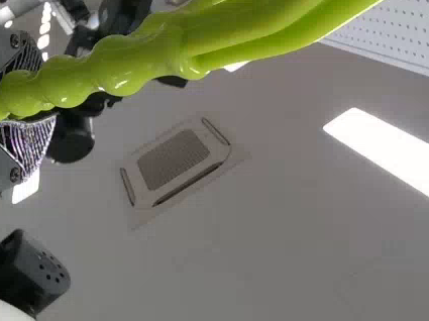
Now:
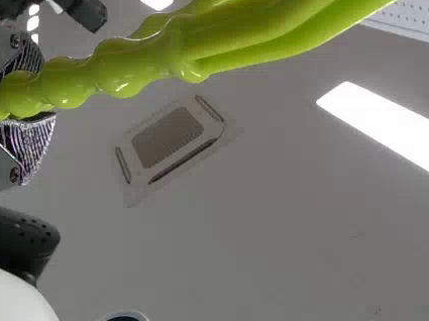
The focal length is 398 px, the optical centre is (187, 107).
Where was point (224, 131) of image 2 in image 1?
[230, 155]
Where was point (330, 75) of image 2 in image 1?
[338, 101]
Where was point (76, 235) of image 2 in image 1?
[78, 257]
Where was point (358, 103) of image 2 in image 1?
[366, 130]
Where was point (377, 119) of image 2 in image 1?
[384, 147]
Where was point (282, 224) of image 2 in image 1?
[287, 252]
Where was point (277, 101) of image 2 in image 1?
[283, 126]
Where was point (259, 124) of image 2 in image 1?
[266, 149]
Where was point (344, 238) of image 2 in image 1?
[351, 269]
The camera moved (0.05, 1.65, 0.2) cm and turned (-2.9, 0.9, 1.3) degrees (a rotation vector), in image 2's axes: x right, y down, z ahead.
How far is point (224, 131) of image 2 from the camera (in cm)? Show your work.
Same point in image 1: (230, 155)
Lens distortion: small
Without the rotation = (230, 155) rotated by (2.9, -0.9, -1.3) degrees = (224, 134)
Disparity in y = 134 - 131 = 3 px, too small to triangulate
Depth by eye ≈ 285.6 cm
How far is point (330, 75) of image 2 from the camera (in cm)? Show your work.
Same point in image 1: (338, 101)
Lens distortion: small
Without the rotation = (338, 101) rotated by (2.9, -0.9, -1.3) degrees = (331, 78)
Disparity in y = 78 - 75 = 3 px, too small to triangulate
Depth by eye ≈ 282.8 cm
